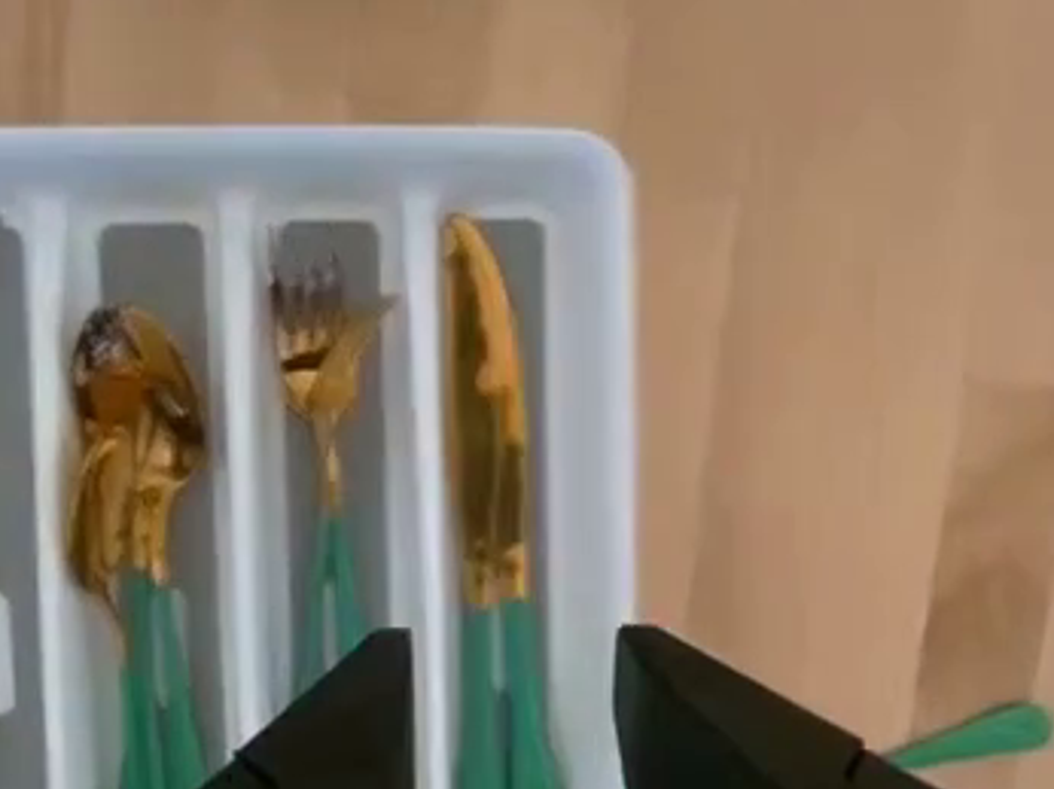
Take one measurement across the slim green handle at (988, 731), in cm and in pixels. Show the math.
Actual size ~ 6.2 cm
Edge pixels: (898, 747), (1051, 721)
Size in the image = sqrt((1051 - 898)**2 + (747 - 721)**2) = 155 px
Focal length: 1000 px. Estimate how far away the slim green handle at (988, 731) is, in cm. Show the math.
Depth = focal length * actual size / size in the image = 1000 * 6.2 / 155 = 40.0 cm
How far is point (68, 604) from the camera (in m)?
0.32
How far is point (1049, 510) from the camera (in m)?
0.37
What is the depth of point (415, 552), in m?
0.34
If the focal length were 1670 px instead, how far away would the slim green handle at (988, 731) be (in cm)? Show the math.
Depth = focal length * actual size / size in the image = 1670 * 6.2 / 155 = 66.8 cm
